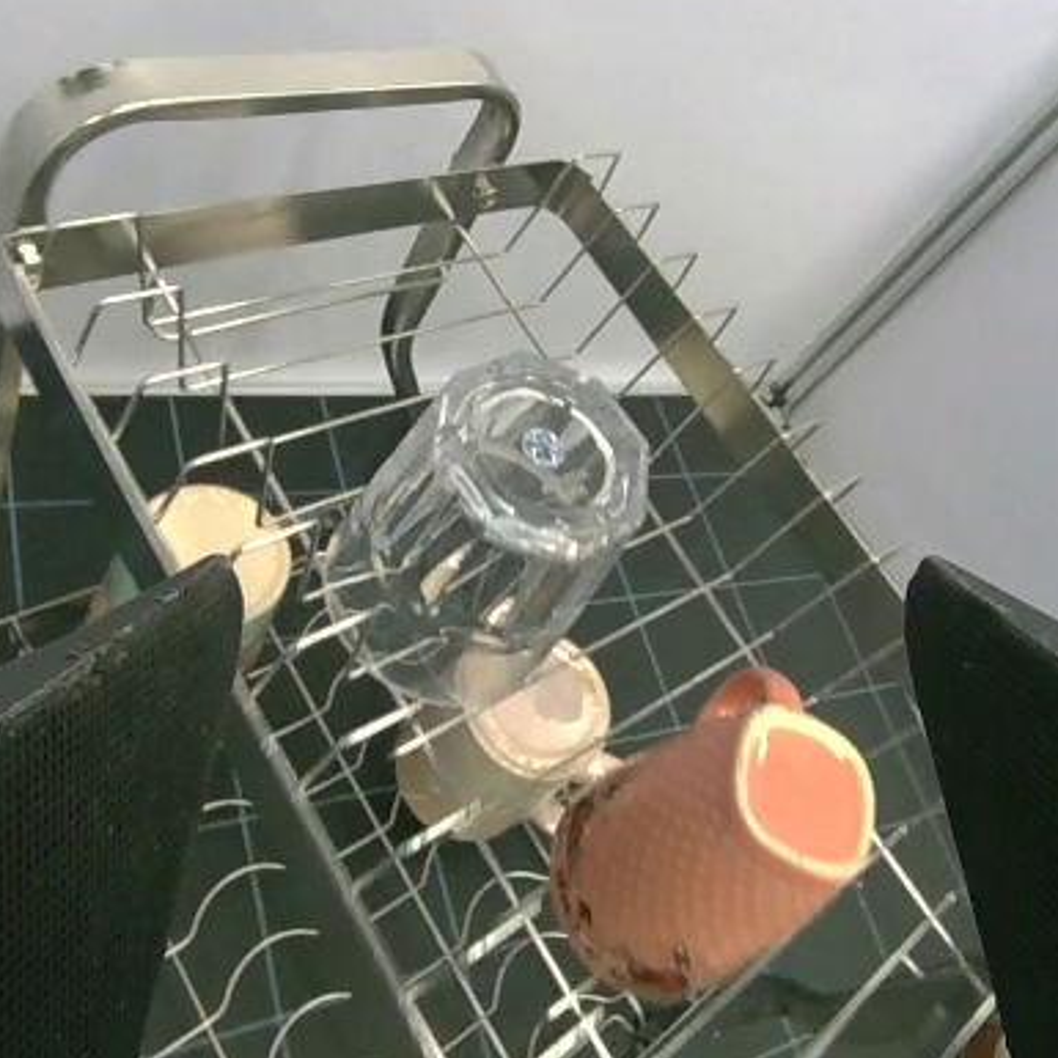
Given the location of the pale pink mug near 713,847, what camera-frame translation (left/right, up/down, forward/back) would bring the dish rack near 364,957 to it? In centimetres, please. Round it. Answer: 9 right, 3 up, 0 forward
Is the pale pink mug more than 4 centimeters in width? Answer: yes
